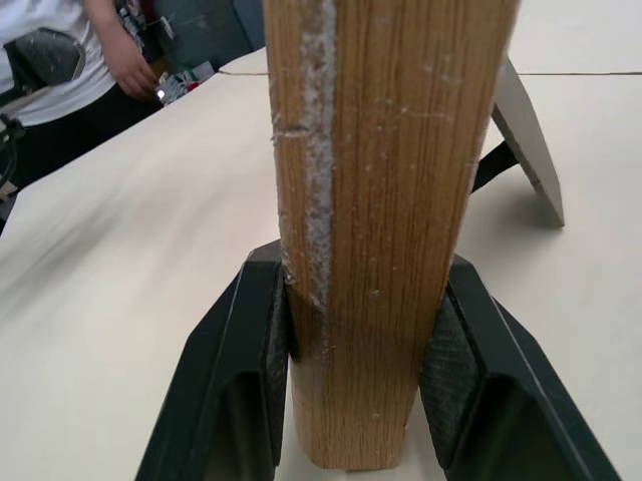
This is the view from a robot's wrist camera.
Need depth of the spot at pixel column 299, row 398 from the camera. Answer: 4 inches from the camera.
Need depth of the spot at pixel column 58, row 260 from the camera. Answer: 12 inches from the camera.
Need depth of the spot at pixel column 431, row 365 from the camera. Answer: 3 inches from the camera.
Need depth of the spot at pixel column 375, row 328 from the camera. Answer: 3 inches from the camera.
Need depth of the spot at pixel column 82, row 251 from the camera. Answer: 12 inches from the camera.
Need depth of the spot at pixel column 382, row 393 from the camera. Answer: 3 inches from the camera.
